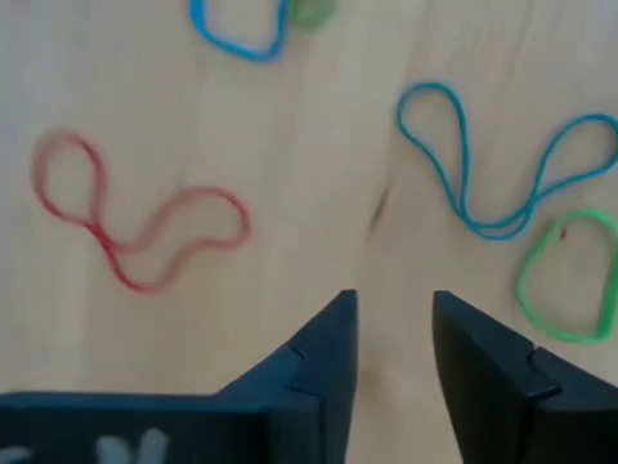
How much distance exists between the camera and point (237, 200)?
215 millimetres

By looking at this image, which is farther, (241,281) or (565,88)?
(241,281)

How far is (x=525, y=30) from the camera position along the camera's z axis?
0.179m

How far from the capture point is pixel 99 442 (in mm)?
38

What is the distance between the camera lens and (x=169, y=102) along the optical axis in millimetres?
213

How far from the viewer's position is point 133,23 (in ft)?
0.687

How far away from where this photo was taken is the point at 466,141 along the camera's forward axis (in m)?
0.190

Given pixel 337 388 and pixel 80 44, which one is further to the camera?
pixel 80 44

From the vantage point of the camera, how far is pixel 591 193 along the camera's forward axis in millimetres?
184

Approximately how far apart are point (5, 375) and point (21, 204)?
0.340ft

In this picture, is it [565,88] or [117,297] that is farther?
[117,297]

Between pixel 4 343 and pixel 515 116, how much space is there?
0.993ft

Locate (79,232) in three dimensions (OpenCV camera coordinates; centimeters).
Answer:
(-12.3, 0.0, 23.3)

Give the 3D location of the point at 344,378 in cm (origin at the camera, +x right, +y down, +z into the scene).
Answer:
(0.7, 2.7, 7.6)

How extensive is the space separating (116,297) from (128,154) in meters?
0.078

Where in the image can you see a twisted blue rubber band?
[532, 203]

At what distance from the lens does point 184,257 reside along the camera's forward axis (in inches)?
8.85

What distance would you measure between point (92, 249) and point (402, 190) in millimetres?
168
